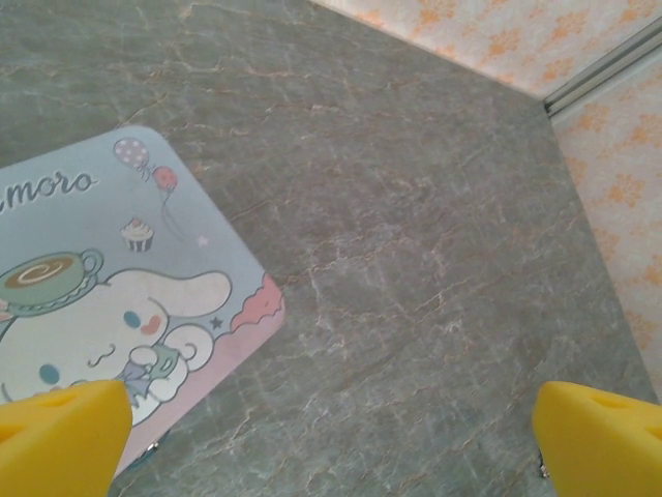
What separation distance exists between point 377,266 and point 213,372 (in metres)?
0.203

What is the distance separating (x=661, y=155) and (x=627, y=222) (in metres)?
0.108

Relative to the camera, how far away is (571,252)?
550 mm

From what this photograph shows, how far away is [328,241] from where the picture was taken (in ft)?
1.119

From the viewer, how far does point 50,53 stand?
0.276 metres

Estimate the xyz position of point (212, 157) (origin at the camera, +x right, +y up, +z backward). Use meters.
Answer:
(-0.087, 0.070, -0.312)

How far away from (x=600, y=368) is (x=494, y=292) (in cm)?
18.7

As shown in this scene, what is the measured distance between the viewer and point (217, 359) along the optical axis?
186mm

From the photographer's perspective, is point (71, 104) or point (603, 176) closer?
point (71, 104)

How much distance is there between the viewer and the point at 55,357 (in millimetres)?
155

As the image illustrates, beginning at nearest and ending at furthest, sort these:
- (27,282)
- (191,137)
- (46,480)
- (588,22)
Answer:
(46,480), (27,282), (191,137), (588,22)

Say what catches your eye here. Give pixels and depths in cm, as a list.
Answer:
- pastel cartoon tin [93, 299]: 16.9 cm

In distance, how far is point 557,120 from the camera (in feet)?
2.454

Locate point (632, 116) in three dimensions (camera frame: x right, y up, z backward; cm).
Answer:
(49.6, 21.5, -65.1)

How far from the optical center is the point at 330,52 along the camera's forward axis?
43.6 centimetres

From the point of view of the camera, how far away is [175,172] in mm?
208

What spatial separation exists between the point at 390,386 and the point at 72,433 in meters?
0.274

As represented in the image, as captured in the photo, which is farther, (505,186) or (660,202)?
(660,202)
